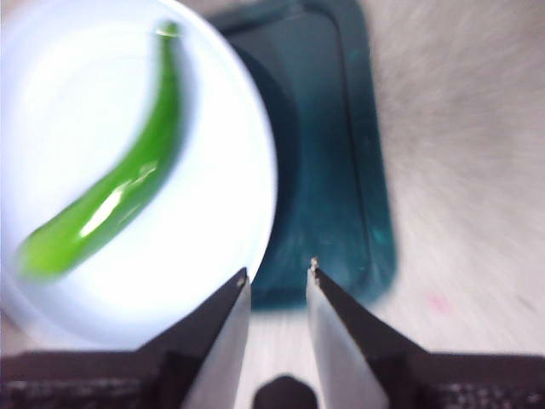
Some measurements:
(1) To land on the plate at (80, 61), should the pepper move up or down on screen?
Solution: Up
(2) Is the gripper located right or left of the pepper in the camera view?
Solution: Right
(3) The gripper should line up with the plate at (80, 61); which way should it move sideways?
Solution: Left
